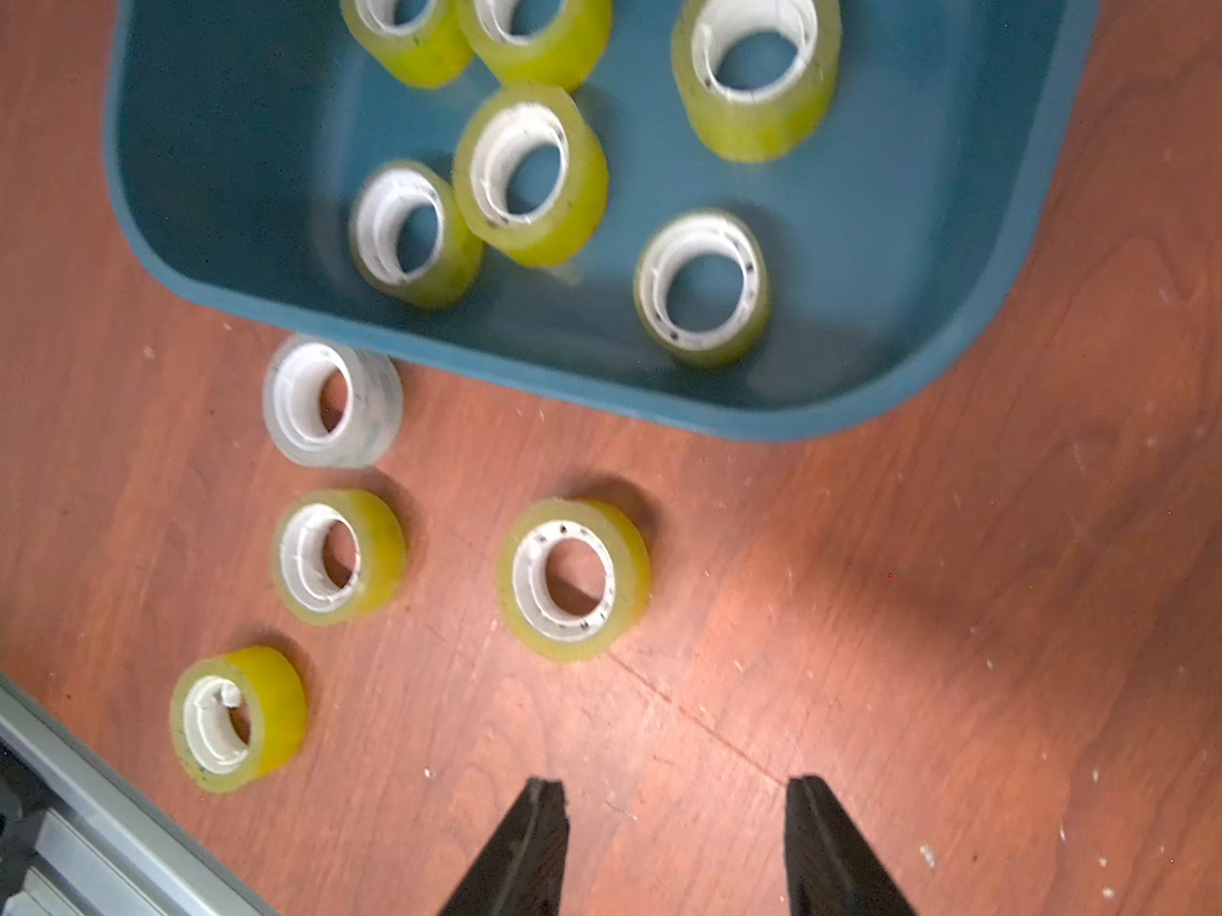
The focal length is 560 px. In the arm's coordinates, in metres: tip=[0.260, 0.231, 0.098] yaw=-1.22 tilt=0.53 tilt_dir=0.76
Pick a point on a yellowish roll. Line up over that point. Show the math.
Yellowish roll: at (250, 678)
Going straight down, the gripper lands at: (751, 672)
Error right in the image ≈ -0.188 m
Error up in the image ≈ -0.012 m
Image right, in the arm's axes = (cos(yaw), sin(yaw)) = (cos(-1.22), sin(-1.22)) = (0.344, -0.939)
Image up, in the arm's axes = (-sin(yaw), cos(yaw)) = (0.939, 0.344)
Move = error right * image right + error up * image up = -0.188 * (0.344, -0.939) + (-0.012) * (0.939, 0.344) = (-0.076, 0.172) m
Goal = tip + move = (0.260, 0.231) + (-0.076, 0.172) = (0.184, 0.403) m
Length of the move = sqrt((-0.076)^2 + 0.172^2) = 0.188 m
Lined up before moving (within 0.02 m)? 0.188 >= 0.02, so no
